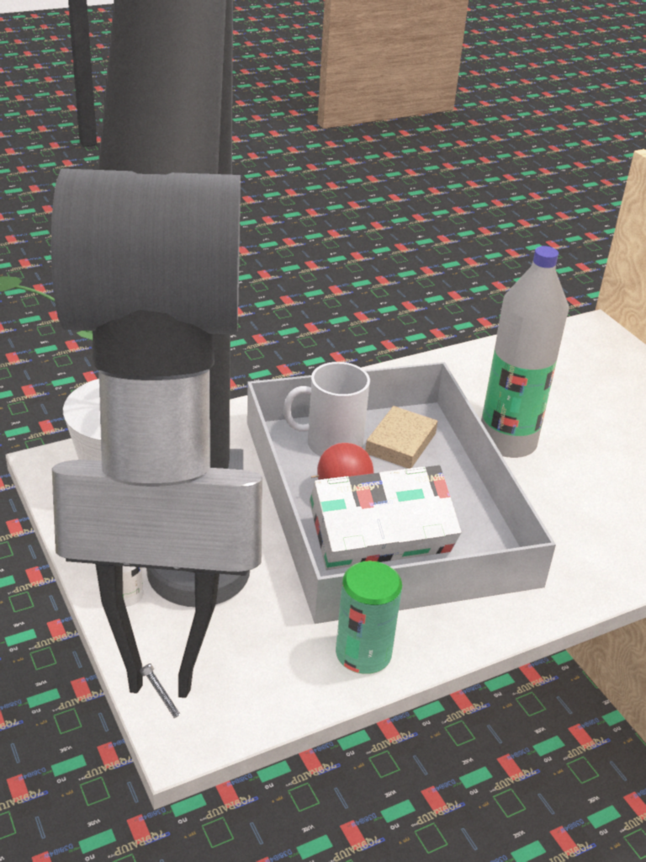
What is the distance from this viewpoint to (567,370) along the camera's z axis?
1.766 meters

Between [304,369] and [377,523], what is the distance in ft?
5.655

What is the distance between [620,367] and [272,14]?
4.319 m

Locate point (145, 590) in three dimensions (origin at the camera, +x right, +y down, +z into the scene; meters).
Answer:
(-0.216, 0.194, 1.330)

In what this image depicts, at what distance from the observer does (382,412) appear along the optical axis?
1.642 meters

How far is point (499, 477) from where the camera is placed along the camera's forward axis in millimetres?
1467

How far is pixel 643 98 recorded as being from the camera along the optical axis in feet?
16.058

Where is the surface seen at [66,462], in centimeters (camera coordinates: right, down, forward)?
(-17.0, 2.1, 72.2)

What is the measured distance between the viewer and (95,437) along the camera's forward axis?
4.456ft

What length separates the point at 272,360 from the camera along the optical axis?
10.085ft

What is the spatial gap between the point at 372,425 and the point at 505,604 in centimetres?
38.0

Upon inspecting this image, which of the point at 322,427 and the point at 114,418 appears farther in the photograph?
the point at 322,427

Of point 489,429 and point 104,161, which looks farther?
point 489,429

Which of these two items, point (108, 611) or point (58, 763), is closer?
point (108, 611)

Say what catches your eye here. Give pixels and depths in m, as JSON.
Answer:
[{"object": "mug", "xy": [333, 409], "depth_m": 1.492}, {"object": "bottle", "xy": [525, 357], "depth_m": 1.473}]

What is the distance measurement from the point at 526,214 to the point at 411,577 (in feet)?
9.330

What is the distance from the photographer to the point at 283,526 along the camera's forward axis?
1419mm

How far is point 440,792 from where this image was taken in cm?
199.8
